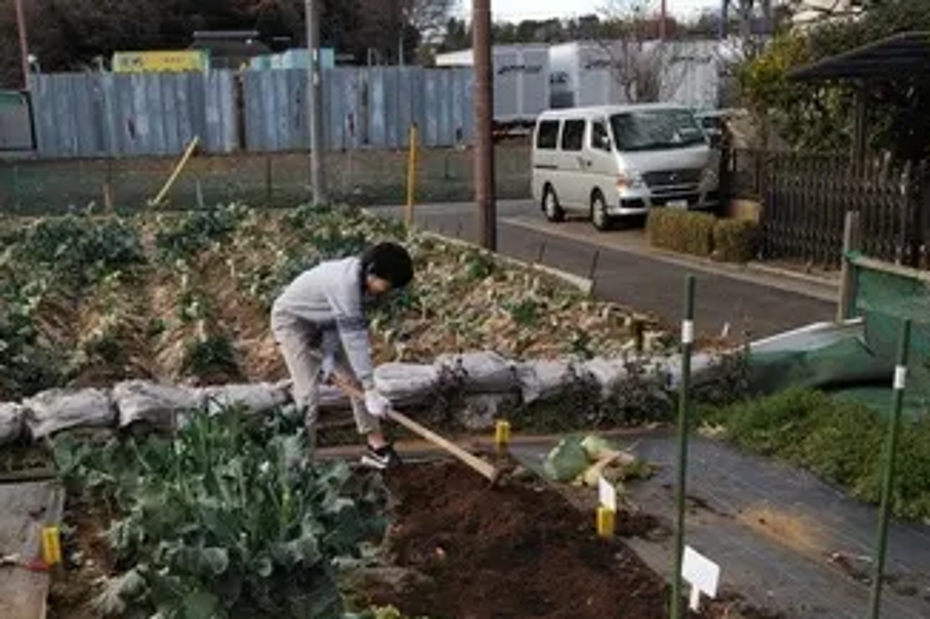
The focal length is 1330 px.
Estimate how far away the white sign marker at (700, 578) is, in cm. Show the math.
Edges: (693, 548), (693, 611)
True span across the view ≈ 16.9 cm
Apparent span = 611 − 548 = 63 px
Distance = focal length × true span / apparent span = 1330 × 16.9 / 63 = 356.8 cm
